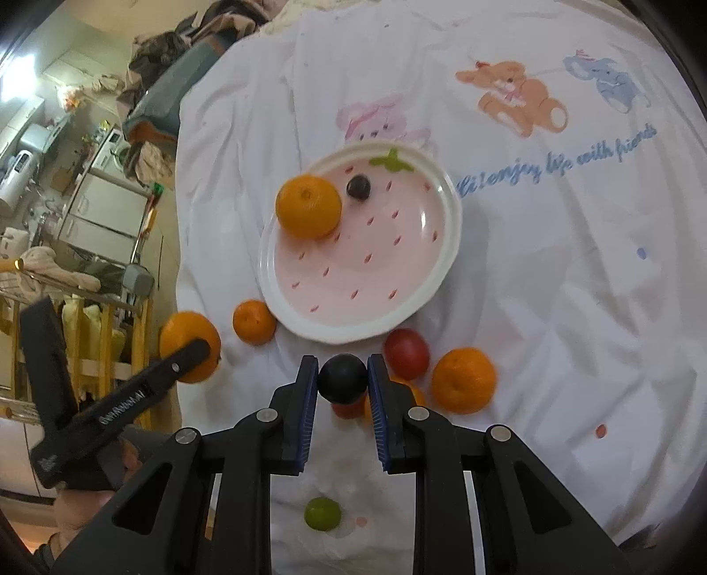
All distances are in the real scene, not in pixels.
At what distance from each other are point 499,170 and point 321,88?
11.28 inches

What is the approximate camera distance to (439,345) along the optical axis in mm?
188

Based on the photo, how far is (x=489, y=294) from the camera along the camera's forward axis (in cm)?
17.2

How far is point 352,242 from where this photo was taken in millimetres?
252

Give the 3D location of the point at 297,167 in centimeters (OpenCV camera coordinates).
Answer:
(-5.5, -15.2, 29.9)

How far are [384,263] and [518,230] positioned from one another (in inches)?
4.56

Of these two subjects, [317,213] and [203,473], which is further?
[317,213]

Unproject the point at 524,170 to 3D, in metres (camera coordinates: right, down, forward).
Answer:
(0.150, -0.102, 0.172)

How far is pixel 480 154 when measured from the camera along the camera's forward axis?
19.4 cm

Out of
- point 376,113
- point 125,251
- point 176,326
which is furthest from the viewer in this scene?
point 125,251

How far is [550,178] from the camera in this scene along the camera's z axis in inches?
6.34

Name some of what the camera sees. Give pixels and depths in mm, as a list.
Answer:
- small green lime-like fruit [322,513]: 164 mm
- small mandarin [252,321]: 241 mm
- dark round grape [358,187]: 246 mm
- glossy red plum-like fruit [407,352]: 183 mm
- smaller orange [309,205]: 227 mm
- pebbled mandarin [464,379]: 148 mm

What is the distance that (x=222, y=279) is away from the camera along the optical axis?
0.30m

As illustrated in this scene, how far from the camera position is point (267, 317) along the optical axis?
24.6 cm

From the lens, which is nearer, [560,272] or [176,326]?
[560,272]

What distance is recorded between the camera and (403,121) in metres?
0.25

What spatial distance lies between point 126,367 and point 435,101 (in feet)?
5.63

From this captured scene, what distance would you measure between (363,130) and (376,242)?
0.468 feet
